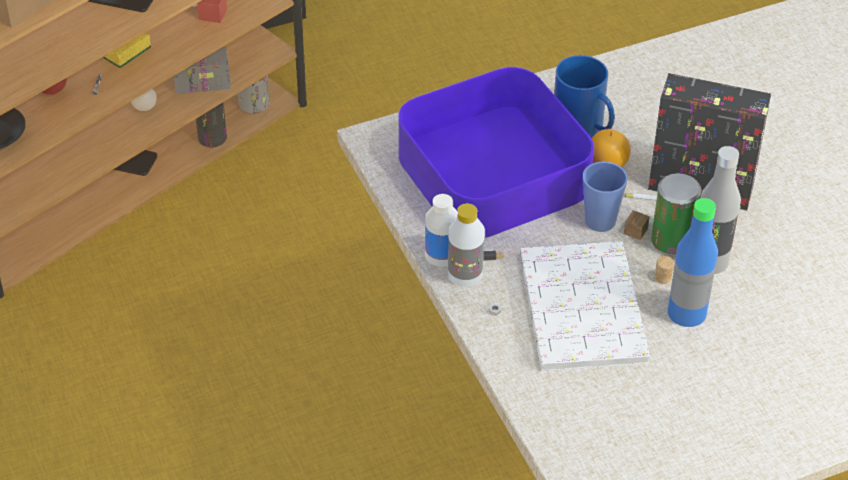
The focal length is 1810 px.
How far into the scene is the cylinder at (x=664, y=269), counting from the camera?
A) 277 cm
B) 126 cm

A) 277 cm

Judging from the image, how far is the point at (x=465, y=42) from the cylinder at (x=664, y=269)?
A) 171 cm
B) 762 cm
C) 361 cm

A) 171 cm

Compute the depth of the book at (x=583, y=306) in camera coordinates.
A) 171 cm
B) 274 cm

B) 274 cm

